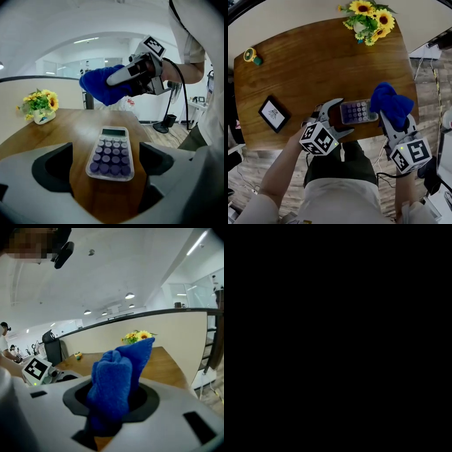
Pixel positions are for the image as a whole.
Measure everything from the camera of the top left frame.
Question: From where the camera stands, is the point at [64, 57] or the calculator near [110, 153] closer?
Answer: The calculator near [110, 153].

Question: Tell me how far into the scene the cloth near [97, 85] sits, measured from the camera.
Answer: 142 millimeters.

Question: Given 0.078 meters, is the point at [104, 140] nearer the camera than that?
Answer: No.

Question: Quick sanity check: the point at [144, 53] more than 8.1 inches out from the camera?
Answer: No.

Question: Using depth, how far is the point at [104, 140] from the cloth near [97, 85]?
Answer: 143 millimeters.

